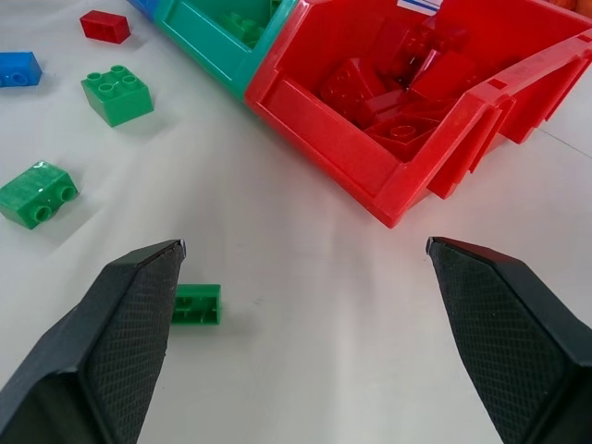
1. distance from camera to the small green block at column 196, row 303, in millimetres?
162 millimetres
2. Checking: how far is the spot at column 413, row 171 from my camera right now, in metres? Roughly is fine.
0.18 metres
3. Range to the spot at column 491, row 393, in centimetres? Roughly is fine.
7 centimetres
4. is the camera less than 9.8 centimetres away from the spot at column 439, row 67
no
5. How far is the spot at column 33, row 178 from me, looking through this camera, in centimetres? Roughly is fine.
19 centimetres
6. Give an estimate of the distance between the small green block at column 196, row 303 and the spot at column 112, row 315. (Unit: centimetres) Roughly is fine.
10 centimetres
